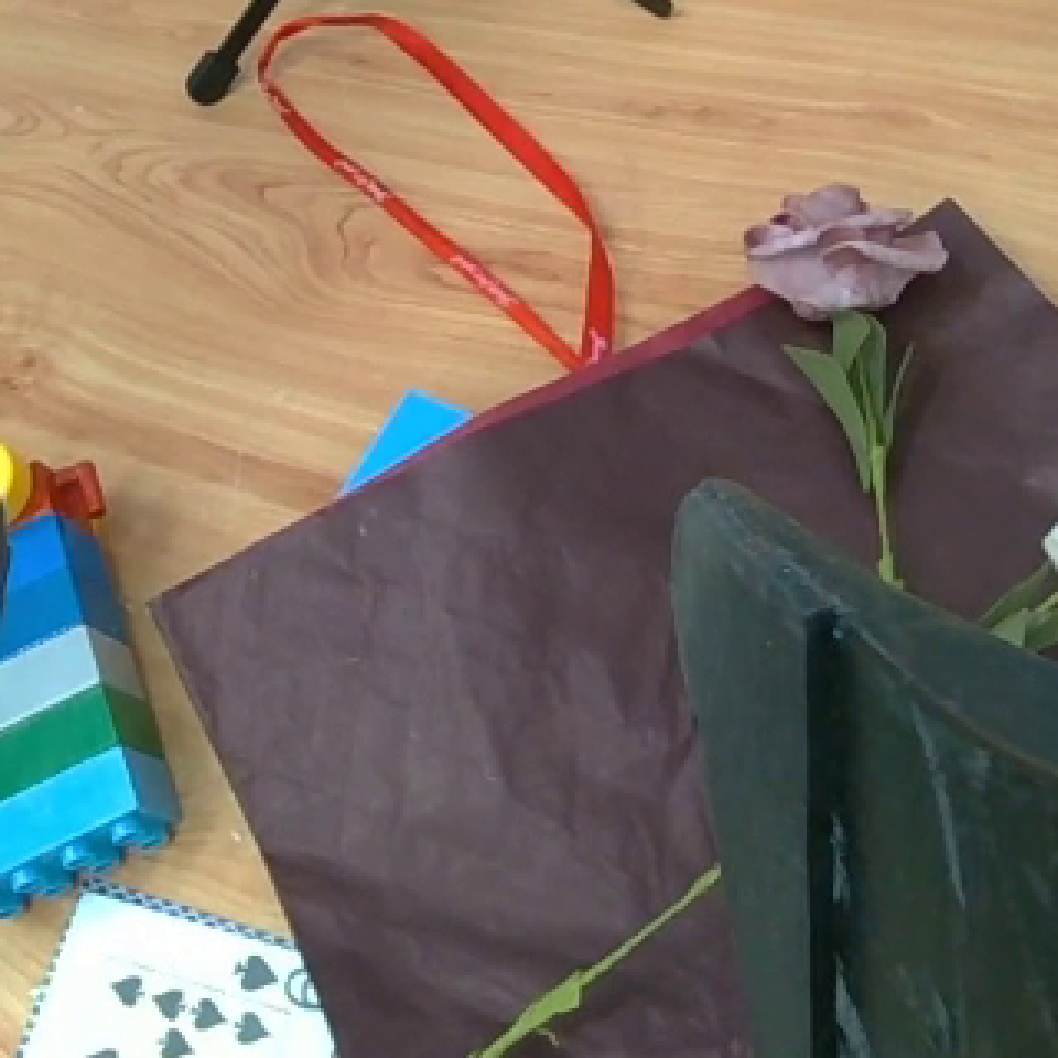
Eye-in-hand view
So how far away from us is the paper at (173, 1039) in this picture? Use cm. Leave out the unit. 38.3
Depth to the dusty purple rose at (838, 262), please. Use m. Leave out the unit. 0.405
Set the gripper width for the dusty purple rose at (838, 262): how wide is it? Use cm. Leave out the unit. 5.3
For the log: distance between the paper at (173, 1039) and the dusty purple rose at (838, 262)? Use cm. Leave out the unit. 28.3
